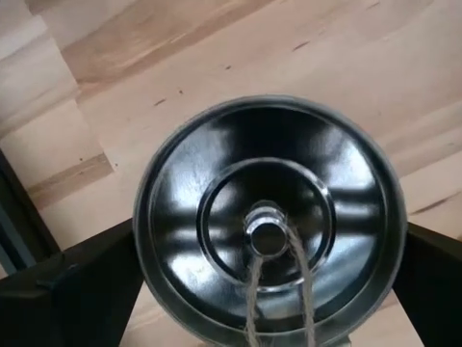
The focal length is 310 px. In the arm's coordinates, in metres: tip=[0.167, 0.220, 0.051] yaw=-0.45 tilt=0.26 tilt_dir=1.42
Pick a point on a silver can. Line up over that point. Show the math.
Silver can: pixel (217, 173)
Where the gripper would land: (266, 231)
Gap right in the picture: about -0.014 m
Gap up in the picture: about 0.022 m
Picture right, in the arm's axes = (cos(yaw), sin(yaw)) = (cos(-0.45), sin(-0.45)) = (0.900, -0.435)
Picture up, in the arm's axes = (-sin(yaw), cos(yaw)) = (0.435, 0.900)
Move = gap right * picture right + gap up * picture up = -0.014 * (0.900, -0.435) + 0.022 * (0.435, 0.900) = (-0.003, 0.026) m
New position = tip + move = (0.167, 0.220) + (-0.003, 0.026) = (0.164, 0.246) m
Length of the move = sqrt((-0.003)^2 + 0.026^2) = 0.026 m
Lined up before moving (within 0.02 m)? 0.026 >= 0.02, so no
